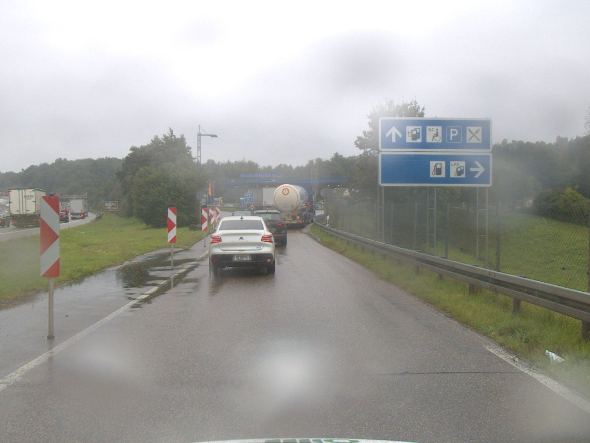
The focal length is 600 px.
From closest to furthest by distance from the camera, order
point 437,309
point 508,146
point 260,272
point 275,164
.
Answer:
point 437,309 < point 260,272 < point 508,146 < point 275,164

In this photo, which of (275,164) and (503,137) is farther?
(275,164)

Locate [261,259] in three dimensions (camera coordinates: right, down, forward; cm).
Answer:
(-84, 90, 1490)

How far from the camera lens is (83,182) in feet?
25.0

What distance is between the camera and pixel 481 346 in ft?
23.5

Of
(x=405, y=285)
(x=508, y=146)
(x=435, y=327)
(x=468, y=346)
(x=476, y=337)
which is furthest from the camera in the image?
(x=508, y=146)

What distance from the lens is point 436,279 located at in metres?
13.2

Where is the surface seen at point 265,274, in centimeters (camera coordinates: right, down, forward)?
(-75, 126, 1504)

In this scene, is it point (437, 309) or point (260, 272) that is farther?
point (260, 272)

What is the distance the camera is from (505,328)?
843 cm

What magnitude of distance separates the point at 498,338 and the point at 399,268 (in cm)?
814

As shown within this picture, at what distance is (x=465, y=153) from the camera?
23728 millimetres

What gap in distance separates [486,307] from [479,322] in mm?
1002

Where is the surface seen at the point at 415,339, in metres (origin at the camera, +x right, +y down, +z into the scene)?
(1.51, 1.41, 7.51)

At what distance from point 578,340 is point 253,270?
29.1 feet

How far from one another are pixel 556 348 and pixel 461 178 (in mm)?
17277

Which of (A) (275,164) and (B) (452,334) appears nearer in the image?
(B) (452,334)

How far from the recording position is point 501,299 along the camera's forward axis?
34.1 ft

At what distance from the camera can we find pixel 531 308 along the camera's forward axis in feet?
30.2

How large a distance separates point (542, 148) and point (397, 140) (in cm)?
556

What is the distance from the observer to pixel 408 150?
2360 cm

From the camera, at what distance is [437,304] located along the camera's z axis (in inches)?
431

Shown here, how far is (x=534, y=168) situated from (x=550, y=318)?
16.0 metres
